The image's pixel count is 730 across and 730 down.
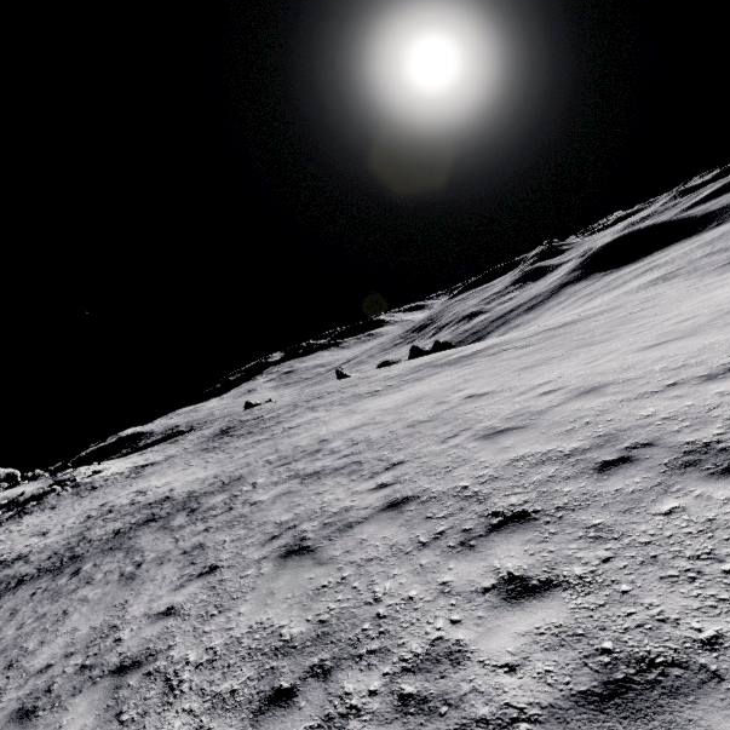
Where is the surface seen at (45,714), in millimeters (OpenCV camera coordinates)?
(-4132, 4537, 4849)

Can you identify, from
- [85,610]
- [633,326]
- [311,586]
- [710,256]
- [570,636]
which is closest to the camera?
[570,636]

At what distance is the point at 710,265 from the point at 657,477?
84.3 meters

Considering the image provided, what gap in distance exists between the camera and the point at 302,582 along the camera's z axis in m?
5.12

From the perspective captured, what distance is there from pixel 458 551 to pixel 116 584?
9.08 m

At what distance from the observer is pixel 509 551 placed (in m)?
3.78

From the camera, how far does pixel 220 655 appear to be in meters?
4.36

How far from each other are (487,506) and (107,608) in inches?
319

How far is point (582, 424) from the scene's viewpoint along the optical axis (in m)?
5.78

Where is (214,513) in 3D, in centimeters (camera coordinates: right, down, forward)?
(-452, 451, 1147)

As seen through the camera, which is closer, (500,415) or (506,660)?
(506,660)

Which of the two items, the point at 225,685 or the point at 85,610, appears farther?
the point at 85,610

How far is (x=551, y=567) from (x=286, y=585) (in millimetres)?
3560

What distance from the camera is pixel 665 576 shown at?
2.69 metres

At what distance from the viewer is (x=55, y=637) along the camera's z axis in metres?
7.48

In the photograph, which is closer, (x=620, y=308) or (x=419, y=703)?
(x=419, y=703)

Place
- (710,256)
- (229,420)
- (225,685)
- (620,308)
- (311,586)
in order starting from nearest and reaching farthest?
(225,685)
(311,586)
(620,308)
(229,420)
(710,256)

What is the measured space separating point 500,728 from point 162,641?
5.10m

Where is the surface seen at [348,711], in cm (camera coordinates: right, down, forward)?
(-13, 263, 289)

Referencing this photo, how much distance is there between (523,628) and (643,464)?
2338 mm

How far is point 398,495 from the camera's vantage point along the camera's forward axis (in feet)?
21.0

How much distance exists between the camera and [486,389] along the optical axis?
38.5 feet

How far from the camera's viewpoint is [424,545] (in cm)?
459
